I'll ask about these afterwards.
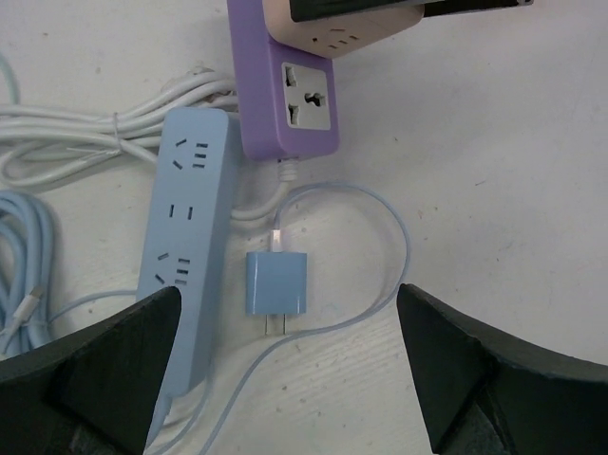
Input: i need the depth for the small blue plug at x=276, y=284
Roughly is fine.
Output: Around 10 inches
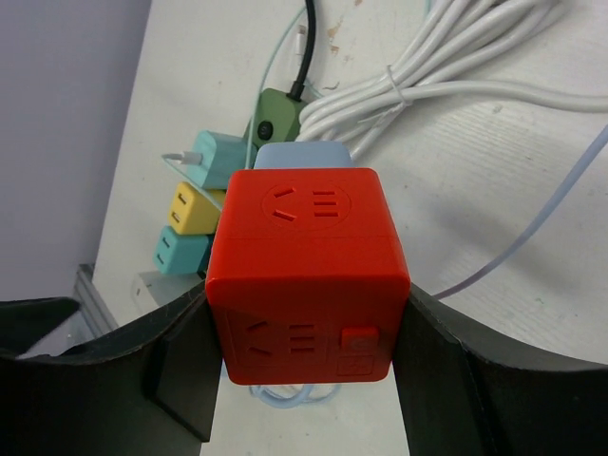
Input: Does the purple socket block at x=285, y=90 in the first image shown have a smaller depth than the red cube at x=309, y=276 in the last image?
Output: No
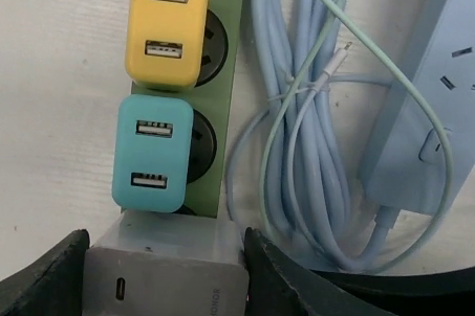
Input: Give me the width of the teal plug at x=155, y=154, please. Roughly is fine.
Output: Around 1 inch
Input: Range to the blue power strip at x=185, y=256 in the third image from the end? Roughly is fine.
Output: Around 9 inches
